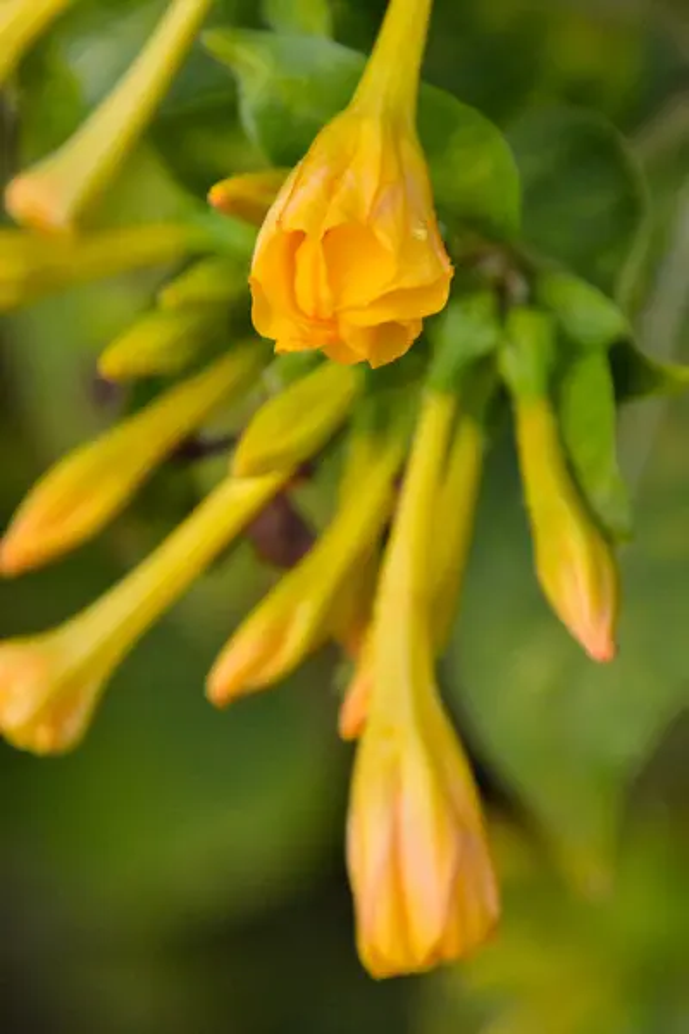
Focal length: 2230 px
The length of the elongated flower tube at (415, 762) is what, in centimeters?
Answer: 4.1 centimeters
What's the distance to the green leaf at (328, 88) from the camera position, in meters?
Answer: 0.157 meters
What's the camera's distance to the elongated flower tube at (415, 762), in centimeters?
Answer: 16.4 centimeters
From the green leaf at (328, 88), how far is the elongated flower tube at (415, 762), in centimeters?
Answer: 4.9 centimeters
